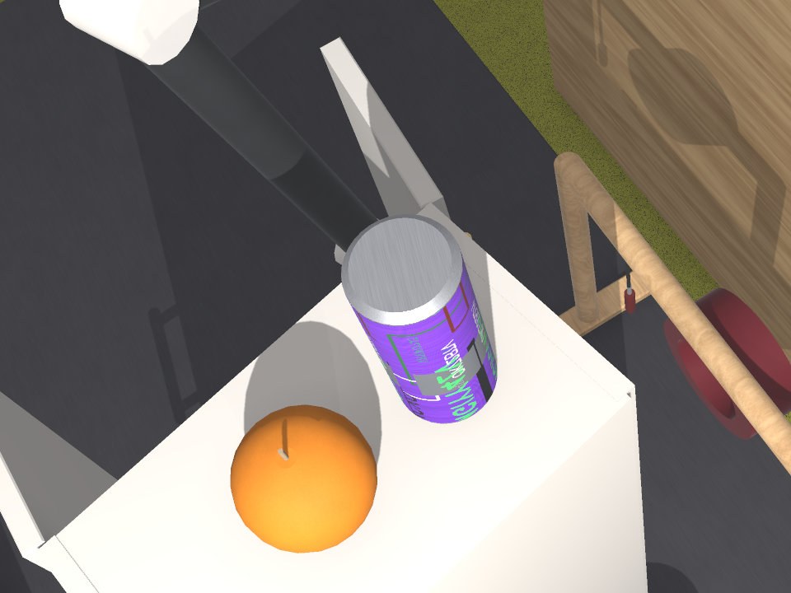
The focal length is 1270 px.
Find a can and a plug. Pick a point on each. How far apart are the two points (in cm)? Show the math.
Can: at (421, 316), depth ≈ 53.4 cm
Plug: at (629, 300), depth ≈ 110.4 cm
Difference in the image plane ≈ 19.2 cm
Depth difference = 110.4 − 53.4 = 57.0 cm
Total distance = √(difference in the image plane² + depth difference²) = √(19.2² + 57.0²) = 60.1 cm
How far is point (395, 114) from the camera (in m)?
1.48
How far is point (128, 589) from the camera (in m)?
0.65
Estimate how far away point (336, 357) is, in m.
0.68
